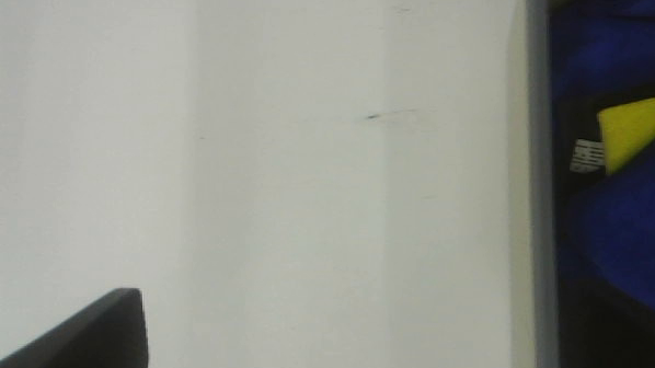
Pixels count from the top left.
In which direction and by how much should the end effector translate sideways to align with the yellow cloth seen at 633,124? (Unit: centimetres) Maybe 17.5 centimetres right.
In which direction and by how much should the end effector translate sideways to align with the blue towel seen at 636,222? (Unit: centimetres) Maybe 16.9 centimetres right.
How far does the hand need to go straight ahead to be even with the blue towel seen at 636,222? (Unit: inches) Estimated 7.3 inches.
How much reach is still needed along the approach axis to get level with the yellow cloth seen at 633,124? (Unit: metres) About 0.219 metres, forward only.
